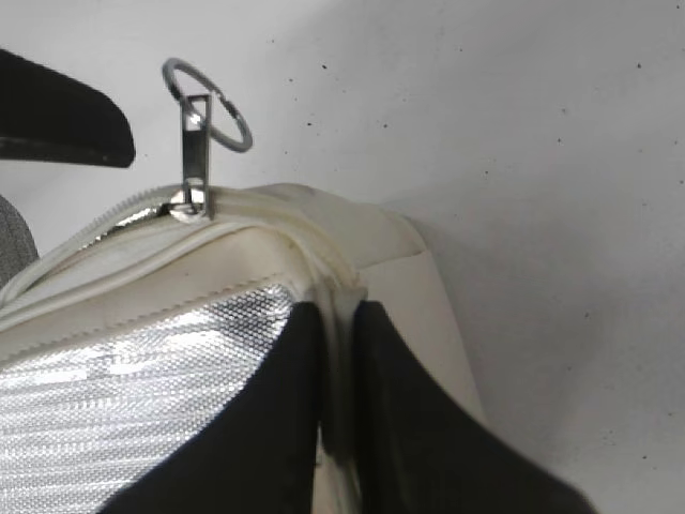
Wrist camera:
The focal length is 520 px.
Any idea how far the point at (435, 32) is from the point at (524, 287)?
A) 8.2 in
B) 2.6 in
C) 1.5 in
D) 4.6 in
D
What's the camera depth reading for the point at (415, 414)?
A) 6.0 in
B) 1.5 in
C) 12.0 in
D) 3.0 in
D
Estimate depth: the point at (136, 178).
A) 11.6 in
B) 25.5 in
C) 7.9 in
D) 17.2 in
A
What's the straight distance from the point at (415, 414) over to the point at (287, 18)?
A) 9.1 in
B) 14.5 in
A
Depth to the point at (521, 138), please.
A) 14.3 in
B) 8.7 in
B
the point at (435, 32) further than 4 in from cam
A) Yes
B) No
A
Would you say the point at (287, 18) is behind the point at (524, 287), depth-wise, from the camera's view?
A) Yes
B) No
A
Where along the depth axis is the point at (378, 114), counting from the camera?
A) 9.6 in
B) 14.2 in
A
